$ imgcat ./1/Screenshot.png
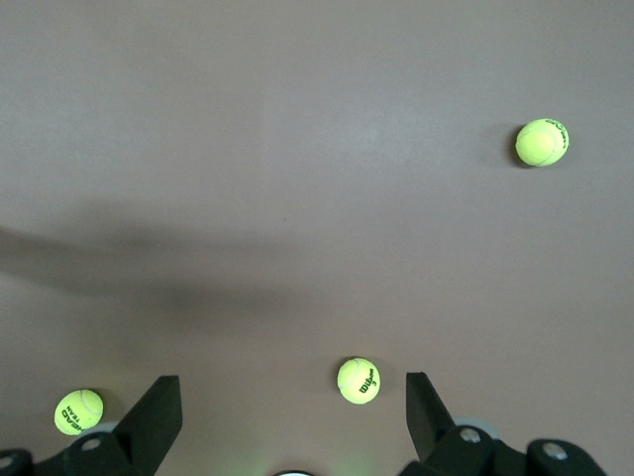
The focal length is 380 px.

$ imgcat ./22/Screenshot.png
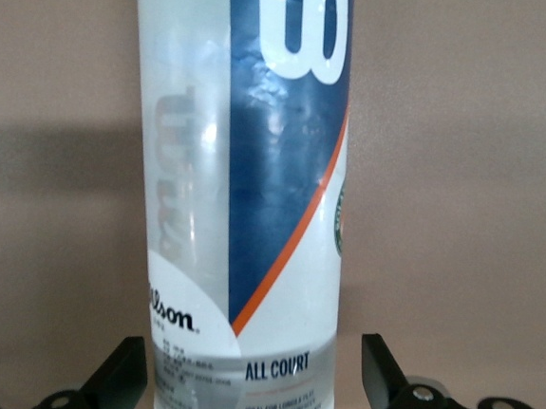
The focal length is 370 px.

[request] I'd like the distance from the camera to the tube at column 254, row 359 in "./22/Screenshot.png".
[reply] 11.5 centimeters
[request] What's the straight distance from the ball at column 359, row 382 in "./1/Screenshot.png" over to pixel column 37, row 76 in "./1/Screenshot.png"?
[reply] 67.3 centimeters
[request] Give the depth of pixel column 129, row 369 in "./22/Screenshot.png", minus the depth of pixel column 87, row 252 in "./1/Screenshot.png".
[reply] -48.4 centimeters
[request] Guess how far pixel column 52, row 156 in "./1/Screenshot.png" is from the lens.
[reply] 59.1 centimeters
